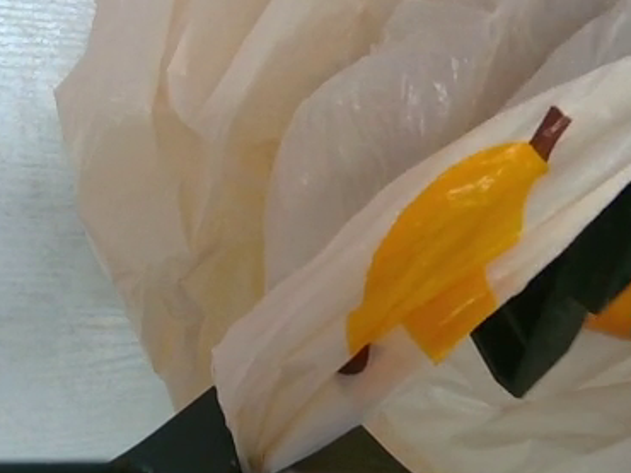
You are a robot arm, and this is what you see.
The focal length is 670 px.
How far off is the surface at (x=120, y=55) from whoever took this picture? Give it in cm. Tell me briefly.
The depth is 23.0 cm.
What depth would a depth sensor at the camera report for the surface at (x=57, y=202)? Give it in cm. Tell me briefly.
Approximately 24.4 cm.
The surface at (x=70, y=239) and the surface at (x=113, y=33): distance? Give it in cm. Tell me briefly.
I'd say 7.6 cm.
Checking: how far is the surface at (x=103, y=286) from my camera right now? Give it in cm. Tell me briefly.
The depth is 25.5 cm.
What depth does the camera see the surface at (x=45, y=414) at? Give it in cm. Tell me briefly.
The surface at (x=45, y=414) sits about 25.5 cm away.
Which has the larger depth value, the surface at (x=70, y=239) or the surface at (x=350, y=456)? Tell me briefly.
The surface at (x=70, y=239) is the more distant one.
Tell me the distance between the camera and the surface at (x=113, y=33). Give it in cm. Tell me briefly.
Somewhere near 23.1 cm.
